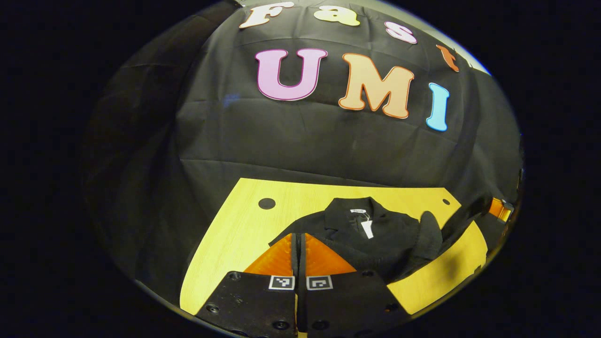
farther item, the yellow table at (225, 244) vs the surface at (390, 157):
The surface at (390, 157).
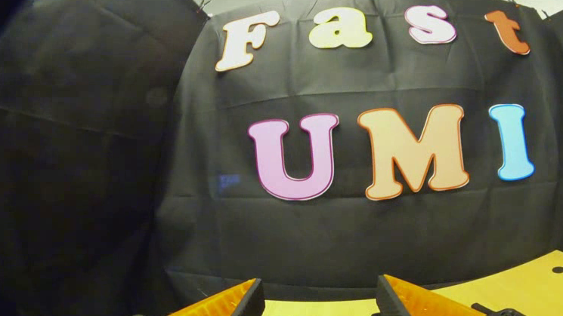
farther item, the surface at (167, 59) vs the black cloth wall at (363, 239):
The surface at (167, 59).
